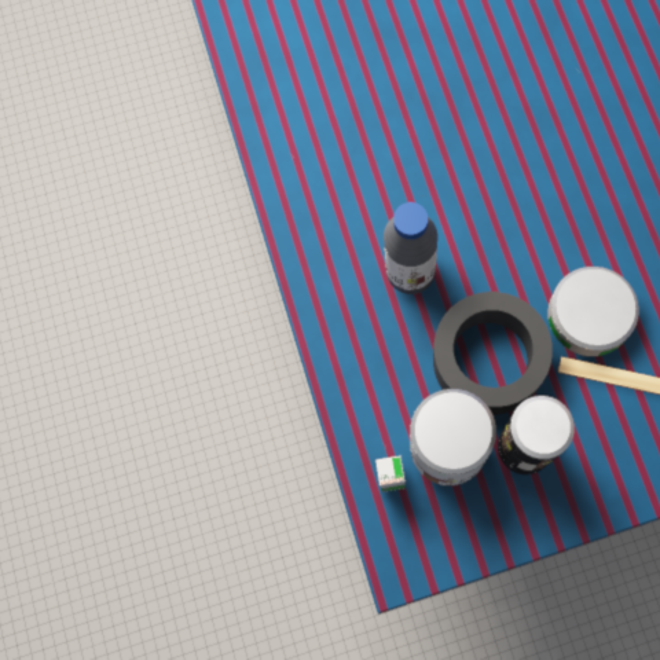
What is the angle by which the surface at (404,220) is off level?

1°

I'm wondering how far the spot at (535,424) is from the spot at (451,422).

2.9 inches

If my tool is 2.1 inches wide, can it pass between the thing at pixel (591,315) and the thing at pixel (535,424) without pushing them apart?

Yes

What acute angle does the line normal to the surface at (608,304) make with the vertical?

0°

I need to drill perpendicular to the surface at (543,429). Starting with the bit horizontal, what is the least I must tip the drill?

90°

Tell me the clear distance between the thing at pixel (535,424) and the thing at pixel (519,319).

0.5 inches

